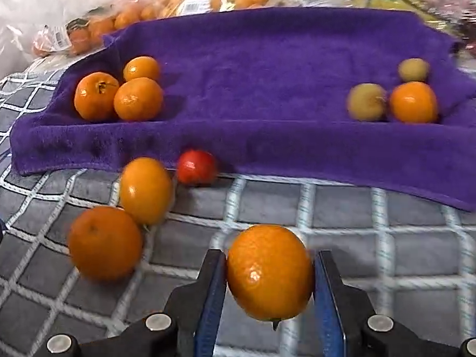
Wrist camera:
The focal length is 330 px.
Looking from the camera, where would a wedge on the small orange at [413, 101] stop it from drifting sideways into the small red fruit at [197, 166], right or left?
left
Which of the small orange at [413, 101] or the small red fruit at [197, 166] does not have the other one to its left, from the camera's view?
the small red fruit
